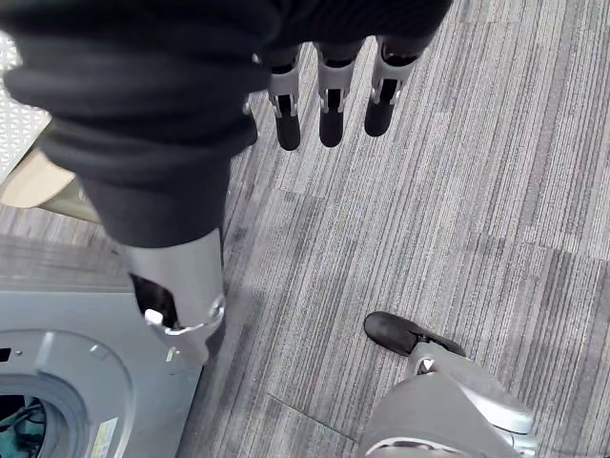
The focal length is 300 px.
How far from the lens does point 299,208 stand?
0.711m

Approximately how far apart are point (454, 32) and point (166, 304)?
87.8cm

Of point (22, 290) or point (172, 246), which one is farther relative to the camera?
point (22, 290)

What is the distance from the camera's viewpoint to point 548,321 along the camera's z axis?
0.509m

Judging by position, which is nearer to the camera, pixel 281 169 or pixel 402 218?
pixel 402 218

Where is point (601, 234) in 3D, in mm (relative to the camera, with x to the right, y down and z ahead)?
(531, -16, 508)

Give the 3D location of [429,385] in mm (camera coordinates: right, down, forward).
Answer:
(103, 105, 223)

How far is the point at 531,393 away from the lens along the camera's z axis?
49.5 centimetres

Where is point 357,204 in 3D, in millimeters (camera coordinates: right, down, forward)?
(149, -86, 664)

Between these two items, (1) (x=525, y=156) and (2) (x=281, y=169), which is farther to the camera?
(2) (x=281, y=169)

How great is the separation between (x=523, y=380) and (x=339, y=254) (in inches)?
14.94

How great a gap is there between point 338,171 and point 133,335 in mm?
525

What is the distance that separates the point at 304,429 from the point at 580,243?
1.980 feet

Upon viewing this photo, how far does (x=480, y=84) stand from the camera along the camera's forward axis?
0.633 m

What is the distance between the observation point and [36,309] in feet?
1.138

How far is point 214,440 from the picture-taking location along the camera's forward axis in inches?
25.55

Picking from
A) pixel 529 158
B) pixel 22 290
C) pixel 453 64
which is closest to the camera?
pixel 22 290

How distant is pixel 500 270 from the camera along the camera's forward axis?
549 millimetres

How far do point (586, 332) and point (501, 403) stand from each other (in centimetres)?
38.7

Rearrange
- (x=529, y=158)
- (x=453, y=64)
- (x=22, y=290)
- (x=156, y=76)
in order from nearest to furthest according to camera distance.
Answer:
1. (x=156, y=76)
2. (x=22, y=290)
3. (x=529, y=158)
4. (x=453, y=64)

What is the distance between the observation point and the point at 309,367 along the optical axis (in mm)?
619

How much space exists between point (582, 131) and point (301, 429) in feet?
2.544

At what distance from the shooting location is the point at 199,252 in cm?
6.6
